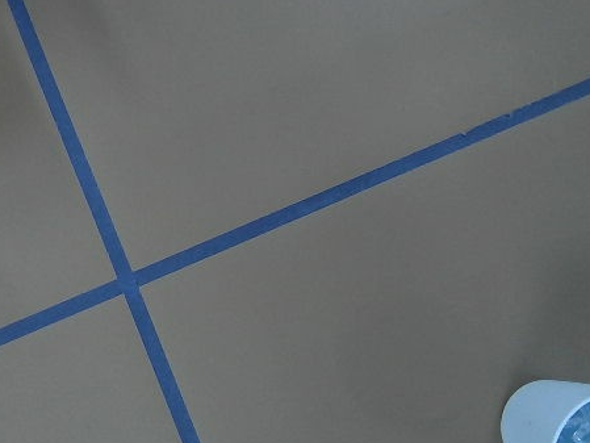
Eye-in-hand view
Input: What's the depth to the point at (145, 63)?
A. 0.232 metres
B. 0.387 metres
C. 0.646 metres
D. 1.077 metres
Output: B
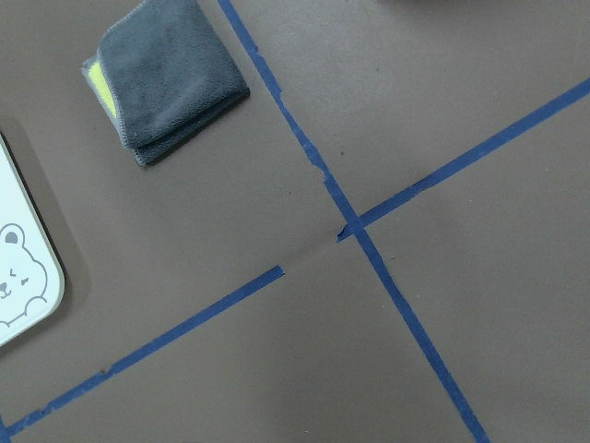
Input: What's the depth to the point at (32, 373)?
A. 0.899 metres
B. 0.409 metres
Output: B
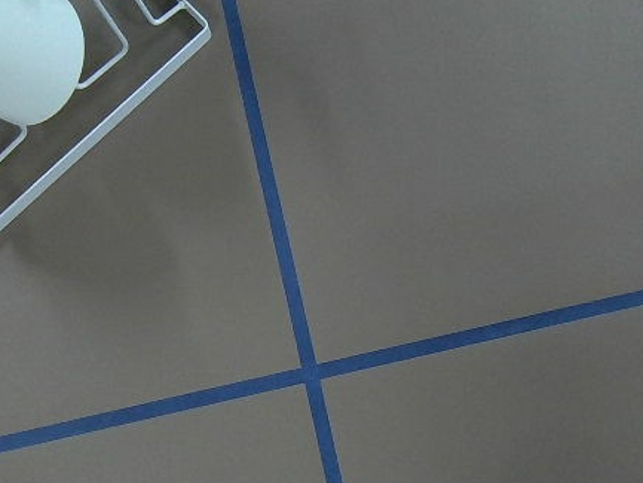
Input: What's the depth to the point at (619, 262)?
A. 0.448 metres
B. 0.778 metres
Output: A
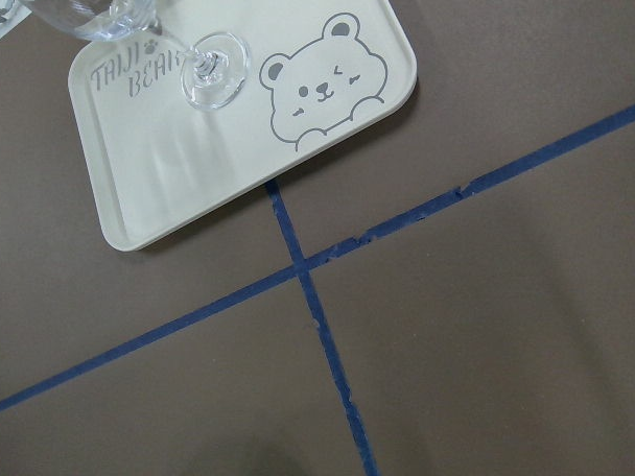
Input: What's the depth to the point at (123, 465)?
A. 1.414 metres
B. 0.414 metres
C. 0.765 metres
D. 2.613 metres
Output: B
